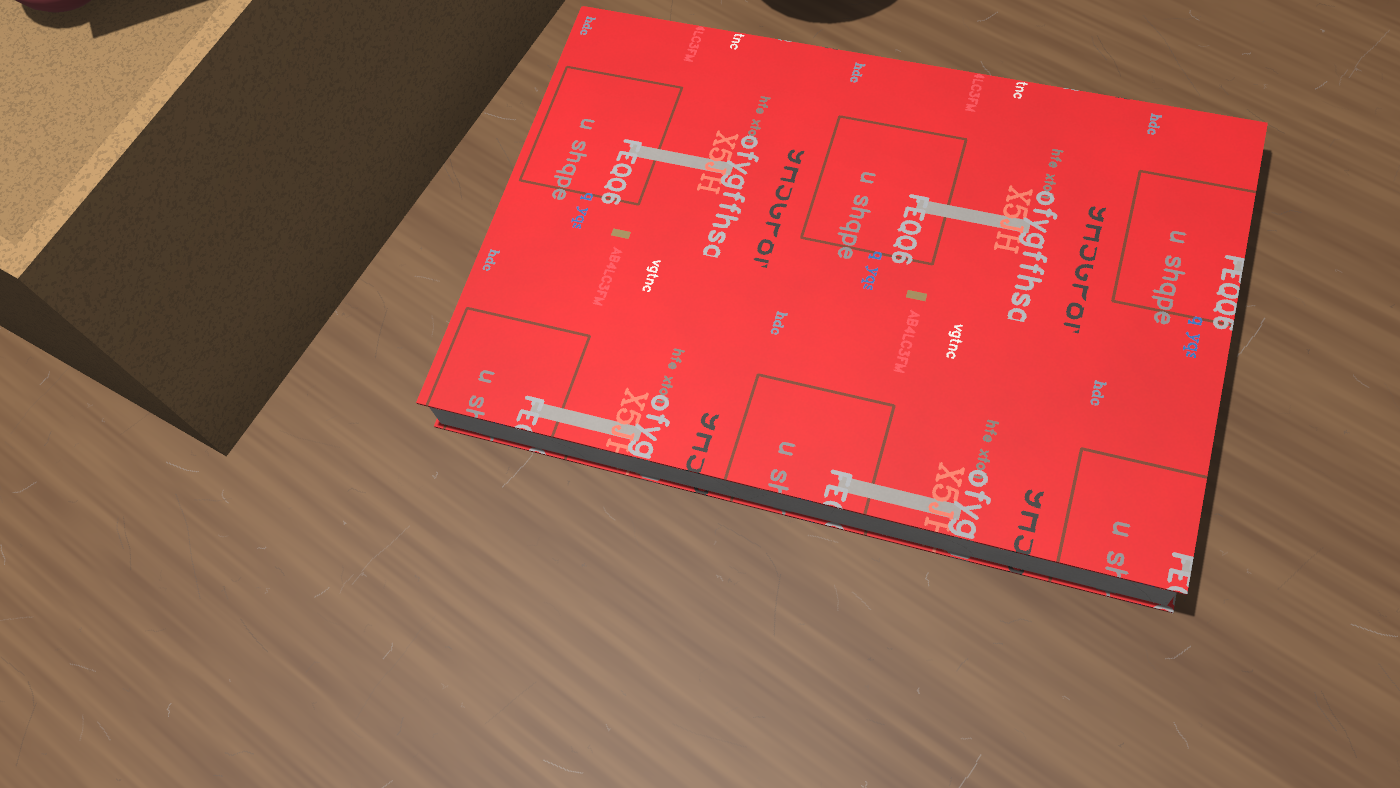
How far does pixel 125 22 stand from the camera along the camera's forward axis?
52.4 cm

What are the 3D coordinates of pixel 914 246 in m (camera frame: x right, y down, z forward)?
(0.068, -0.046, 0.424)

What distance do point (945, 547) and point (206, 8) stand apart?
13.82 inches

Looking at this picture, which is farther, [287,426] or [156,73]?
[156,73]

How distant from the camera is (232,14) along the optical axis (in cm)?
36.3

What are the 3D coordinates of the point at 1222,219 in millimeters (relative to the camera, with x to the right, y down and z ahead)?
(161, -54, 415)

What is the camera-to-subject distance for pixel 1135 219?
419 mm

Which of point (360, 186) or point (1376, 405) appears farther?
point (360, 186)

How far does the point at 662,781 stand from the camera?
1.260ft

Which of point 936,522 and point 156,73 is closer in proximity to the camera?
point 936,522

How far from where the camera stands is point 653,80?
0.462 m

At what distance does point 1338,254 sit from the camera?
427mm

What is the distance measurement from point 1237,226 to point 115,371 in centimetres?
34.2

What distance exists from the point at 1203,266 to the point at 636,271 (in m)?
0.175

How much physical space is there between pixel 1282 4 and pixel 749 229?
8.18 inches

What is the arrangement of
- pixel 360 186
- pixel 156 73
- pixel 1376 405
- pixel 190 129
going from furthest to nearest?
1. pixel 156 73
2. pixel 360 186
3. pixel 1376 405
4. pixel 190 129

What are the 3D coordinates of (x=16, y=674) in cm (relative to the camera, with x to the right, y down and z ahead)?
(-21.4, 8.8, 42.0)

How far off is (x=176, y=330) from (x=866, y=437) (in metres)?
0.206

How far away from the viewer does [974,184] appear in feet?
1.412

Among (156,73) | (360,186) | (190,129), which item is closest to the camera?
(190,129)

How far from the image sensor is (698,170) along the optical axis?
0.445m

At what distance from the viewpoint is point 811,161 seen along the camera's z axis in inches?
17.37

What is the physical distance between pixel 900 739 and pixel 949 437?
3.46 inches
